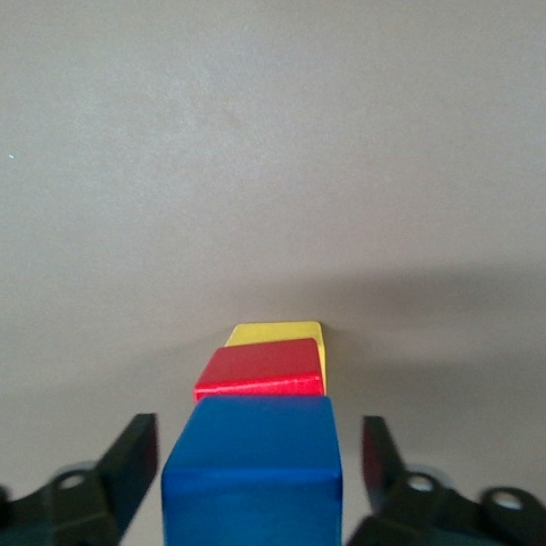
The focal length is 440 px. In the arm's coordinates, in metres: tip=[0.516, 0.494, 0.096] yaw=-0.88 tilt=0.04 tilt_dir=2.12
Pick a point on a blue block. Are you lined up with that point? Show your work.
Blue block: at (253, 477)
Going straight down, the gripper lands at: (263, 435)
Offset right in the picture ≈ 0.001 m
Offset up in the picture ≈ 0.011 m (as if seen from straight overhead; perspective puts the point's pixel below the landing spot)
Picture right, in the arm's axes = (cos(yaw), sin(yaw)) = (cos(-0.88), sin(-0.88)) = (0.637, -0.771)
Picture up, in the arm's axes = (-sin(yaw), cos(yaw)) = (0.771, 0.637)
Move = offset right × picture right + offset up × picture up = 0.001 × (0.637, -0.771) + 0.011 × (0.771, 0.637) = (0.009, 0.006) m
New position = tip + move = (0.516, 0.494) + (0.009, 0.006) = (0.525, 0.500) m
Distance to move = √(0.009² + 0.006²) = 0.011 m
Lined up (within 0.02 m)? 0.011 < 0.02, so yes
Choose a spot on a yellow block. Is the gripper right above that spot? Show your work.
Yellow block: at (253, 332)
Going straight down, the gripper lands at: (263, 435)
Offset right in the picture ≈ -0.014 m
Offset up in the picture ≈ 0.019 m
Picture right, in the arm's axes = (cos(yaw), sin(yaw)) = (cos(-0.88), sin(-0.88)) = (0.637, -0.771)
Picture up, in the arm's axes = (-sin(yaw), cos(yaw)) = (0.771, 0.637)
Move = offset right × picture right + offset up × picture up = -0.014 × (0.637, -0.771) + 0.019 × (0.771, 0.637) = (0.006, 0.023) m
New position = tip + move = (0.516, 0.494) + (0.006, 0.023) = (0.522, 0.517) m
Distance to move = √(0.006² + 0.023²) = 0.024 m
Lined up (within 0.02 m)? 0.024 ≥ 0.02, so no
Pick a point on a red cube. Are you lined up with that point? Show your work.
Red cube: at (273, 369)
Going straight down, the gripper lands at: (263, 435)
Offset right in the picture ≈ 0.003 m
Offset up in the picture ≈ 0.021 m
Picture right, in the arm's axes = (cos(yaw), sin(yaw)) = (cos(-0.88), sin(-0.88)) = (0.637, -0.771)
Picture up, in the arm's axes = (-sin(yaw), cos(yaw)) = (0.771, 0.637)
Move = offset right × picture right + offset up × picture up = 0.003 × (0.637, -0.771) + 0.021 × (0.771, 0.637) = (0.018, 0.011) m
New position = tip + move = (0.516, 0.494) + (0.018, 0.011) = (0.534, 0.505) m
Distance to move = √(0.018² + 0.011²) = 0.021 m
Lined up (within 0.02 m)? 0.021 ≥ 0.02, so no
